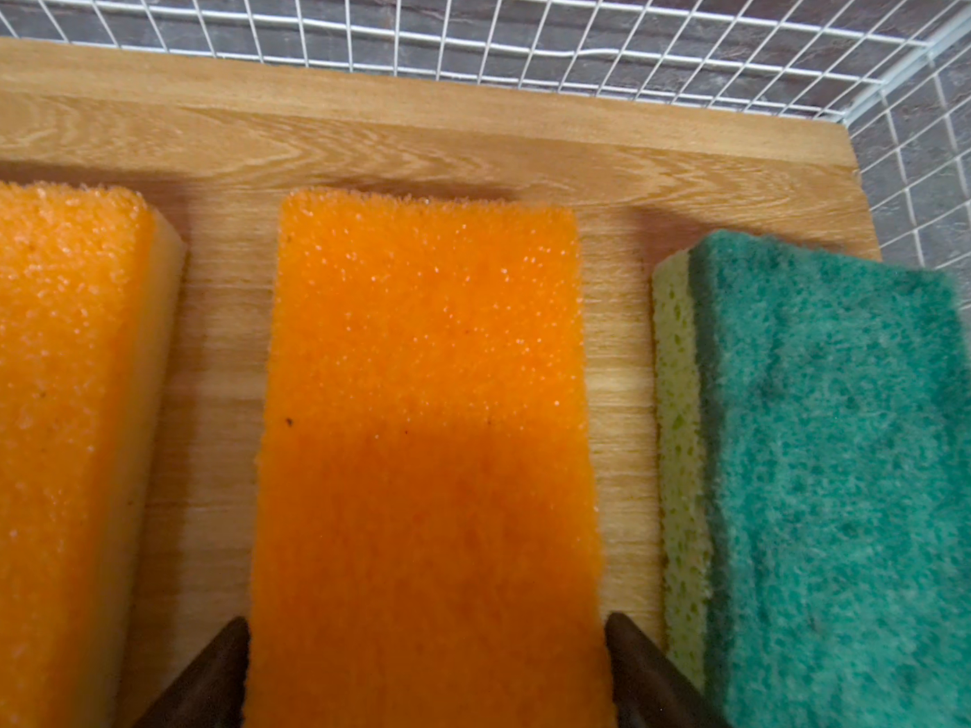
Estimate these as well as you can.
Tapping the orange rectangular sponge at (430, 661) on its right side as the camera sees it: will that move the orange rectangular sponge at (430, 661) away from the green sponge at (838, 617)? yes
When the green sponge at (838, 617) is pulled away from the orange rectangular sponge at (430, 661), which side of the green sponge at (838, 617) goes first, left or right? right
